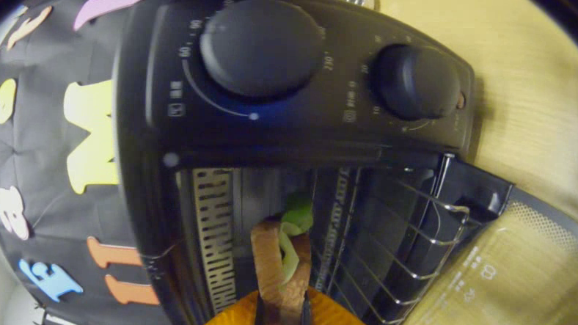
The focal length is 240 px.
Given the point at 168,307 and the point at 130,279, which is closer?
the point at 168,307

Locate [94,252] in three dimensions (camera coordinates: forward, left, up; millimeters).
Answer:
(511, 632, -303)

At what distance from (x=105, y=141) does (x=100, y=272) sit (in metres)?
0.51

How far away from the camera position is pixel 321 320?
0.08 m

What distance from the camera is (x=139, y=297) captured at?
0.55m

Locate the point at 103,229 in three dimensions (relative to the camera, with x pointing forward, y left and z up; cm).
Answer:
(51.9, 56.0, -20.4)

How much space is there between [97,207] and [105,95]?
37.9 centimetres

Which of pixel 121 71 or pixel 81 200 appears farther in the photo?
pixel 81 200

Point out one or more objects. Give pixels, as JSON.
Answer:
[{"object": "wire rack", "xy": [392, 243]}, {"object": "toaster oven", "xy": [290, 111]}, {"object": "wooden table", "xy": [539, 75]}, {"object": "sandwich", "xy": [281, 273]}]

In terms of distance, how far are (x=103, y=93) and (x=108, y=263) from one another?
60.6 centimetres

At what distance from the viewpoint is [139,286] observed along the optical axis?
1.793 feet

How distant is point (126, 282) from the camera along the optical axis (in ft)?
1.76

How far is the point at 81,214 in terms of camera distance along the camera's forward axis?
499 mm

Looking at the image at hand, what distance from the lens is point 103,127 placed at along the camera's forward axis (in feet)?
1.64

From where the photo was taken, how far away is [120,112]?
0.216ft

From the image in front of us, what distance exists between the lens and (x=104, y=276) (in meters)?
0.52

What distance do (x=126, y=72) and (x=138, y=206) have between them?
0.06m

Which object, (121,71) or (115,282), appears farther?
(115,282)
